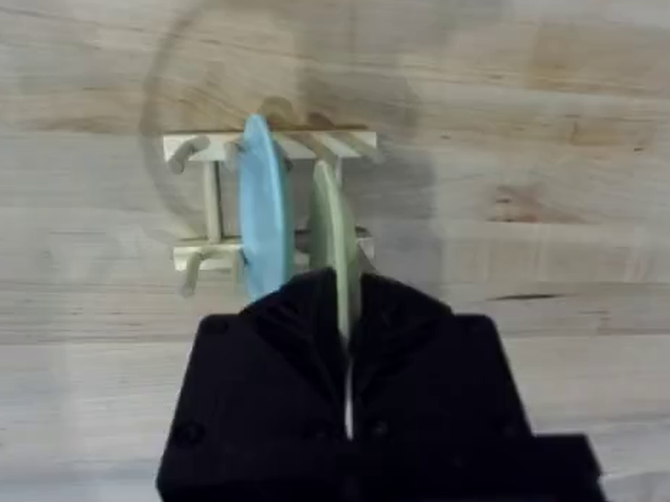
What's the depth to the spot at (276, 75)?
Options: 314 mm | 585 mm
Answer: 314 mm
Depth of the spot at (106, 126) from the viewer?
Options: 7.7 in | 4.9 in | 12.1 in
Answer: 12.1 in
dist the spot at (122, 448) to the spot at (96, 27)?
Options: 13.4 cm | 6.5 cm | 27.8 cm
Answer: 27.8 cm
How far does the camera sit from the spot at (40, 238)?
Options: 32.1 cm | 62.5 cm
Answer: 32.1 cm
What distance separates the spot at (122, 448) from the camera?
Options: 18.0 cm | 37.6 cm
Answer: 37.6 cm
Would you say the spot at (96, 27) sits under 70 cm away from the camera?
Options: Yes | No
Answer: Yes
